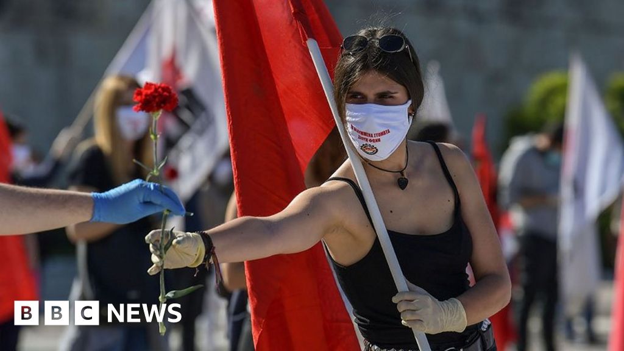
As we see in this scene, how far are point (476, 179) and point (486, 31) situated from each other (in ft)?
108

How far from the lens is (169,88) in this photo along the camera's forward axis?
6.78m

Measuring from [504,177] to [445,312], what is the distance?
45.4ft

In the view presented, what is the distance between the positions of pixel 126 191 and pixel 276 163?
105 centimetres

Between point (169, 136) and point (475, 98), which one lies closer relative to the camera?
point (169, 136)

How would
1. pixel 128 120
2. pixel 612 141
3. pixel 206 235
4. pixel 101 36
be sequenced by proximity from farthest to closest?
pixel 101 36
pixel 612 141
pixel 128 120
pixel 206 235

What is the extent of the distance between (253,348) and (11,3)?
77.0 feet

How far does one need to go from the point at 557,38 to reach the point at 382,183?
34.7 meters

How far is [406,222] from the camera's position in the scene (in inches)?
260

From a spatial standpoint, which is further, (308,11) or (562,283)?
(562,283)

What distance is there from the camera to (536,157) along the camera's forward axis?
18.1m

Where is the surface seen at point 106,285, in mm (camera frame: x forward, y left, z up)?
(11016, 978, -523)

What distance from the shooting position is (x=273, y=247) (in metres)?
6.14

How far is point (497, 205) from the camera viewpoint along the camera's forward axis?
19.8m

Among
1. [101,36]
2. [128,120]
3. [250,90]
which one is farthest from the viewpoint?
[101,36]

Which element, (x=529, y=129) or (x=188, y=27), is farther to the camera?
(x=529, y=129)

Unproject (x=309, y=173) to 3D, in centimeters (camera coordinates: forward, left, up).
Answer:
(895, 1, 1)

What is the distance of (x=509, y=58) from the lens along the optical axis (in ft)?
132

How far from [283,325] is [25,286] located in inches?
203

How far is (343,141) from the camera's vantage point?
6762 mm

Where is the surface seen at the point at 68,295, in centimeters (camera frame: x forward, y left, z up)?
(2708, 285, -141)

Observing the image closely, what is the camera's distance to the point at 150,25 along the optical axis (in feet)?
55.2

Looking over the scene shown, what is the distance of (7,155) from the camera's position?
1430 centimetres
